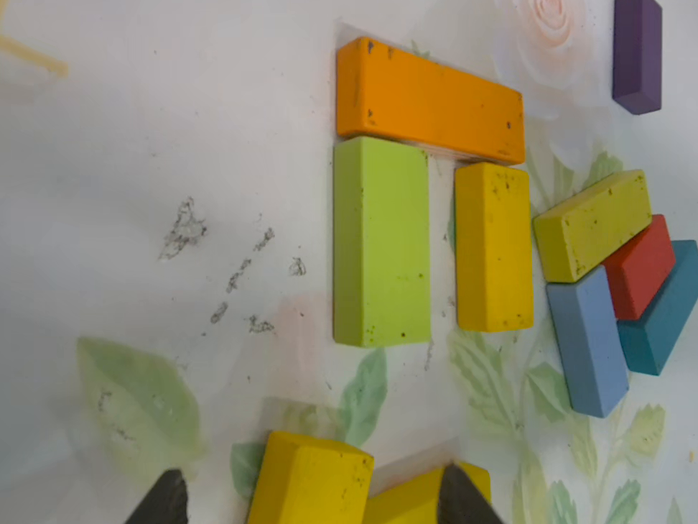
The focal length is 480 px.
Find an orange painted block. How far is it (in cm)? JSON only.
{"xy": [406, 99], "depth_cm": 16.0}
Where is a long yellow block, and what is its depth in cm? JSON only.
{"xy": [593, 222], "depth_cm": 22.6}
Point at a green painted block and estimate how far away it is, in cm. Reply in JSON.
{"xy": [383, 312], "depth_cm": 14.7}
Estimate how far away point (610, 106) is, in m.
0.27
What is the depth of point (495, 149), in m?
0.19
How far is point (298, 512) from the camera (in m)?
0.13
